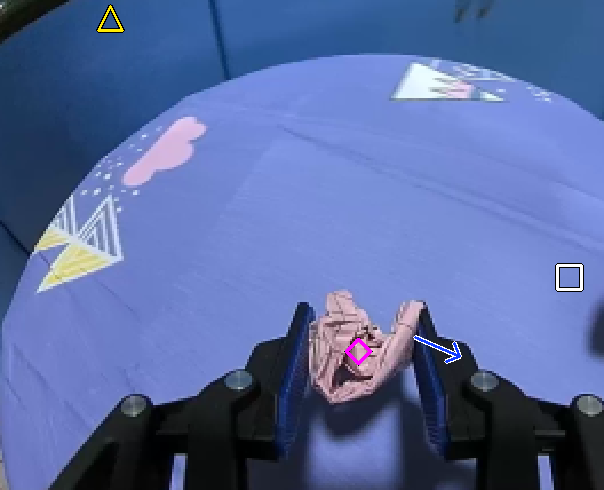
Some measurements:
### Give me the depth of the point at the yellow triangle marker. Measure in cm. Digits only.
23.4

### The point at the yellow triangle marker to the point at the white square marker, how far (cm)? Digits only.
40.2

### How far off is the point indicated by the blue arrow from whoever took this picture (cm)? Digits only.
8.3

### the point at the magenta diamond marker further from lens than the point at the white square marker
No

